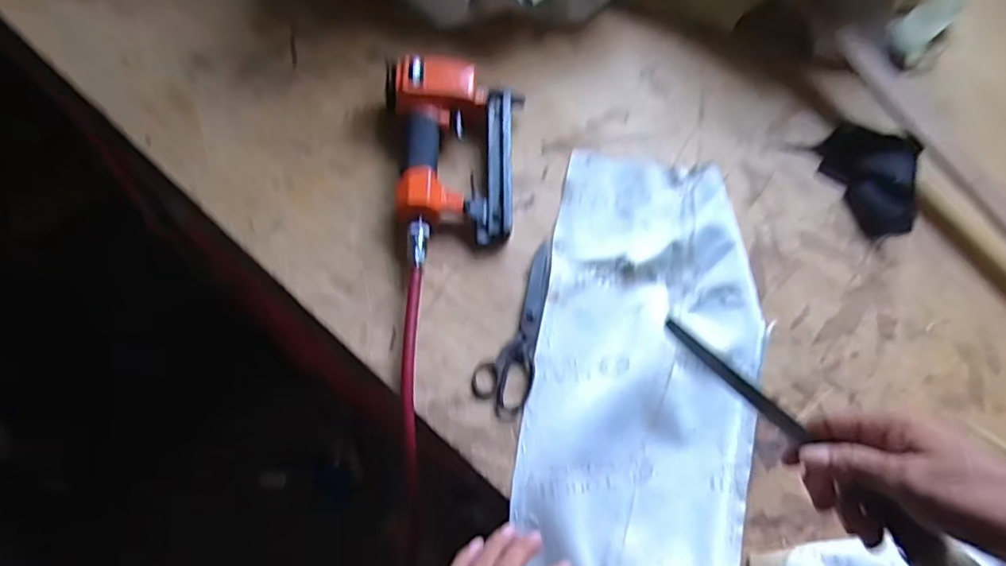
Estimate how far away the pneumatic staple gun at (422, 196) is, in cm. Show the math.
Edges: (422, 54), (422, 265)
True size across the line of sight ≈ 24.2 cm
Size in the image = 265 - 54 = 211 px
Focal length ≈ 570 px
Distance = focal length * true size / size in the image = 570 * 24.2 / 211 = 65.4 cm
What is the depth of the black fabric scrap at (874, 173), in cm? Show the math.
Edges: (867, 127), (868, 238)
True size across the line of sight ≈ 13.3 cm
Size in the image = sqrt((868 - 867)^2 + (238 - 127)^2) = 111 px
Distance = focal length * true size / size in the image = 570 * 13.3 / 111 = 68.3 cm
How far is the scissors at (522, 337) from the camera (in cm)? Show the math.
Edges: (551, 242), (474, 397)
True size across the line of sight ≈ 18.3 cm
Size in the image = sqrt((551 - 474)^2 + (397 - 242)^2) = 173 px
Distance = focal length * true size / size in the image = 570 * 18.3 / 173 = 60.3 cm
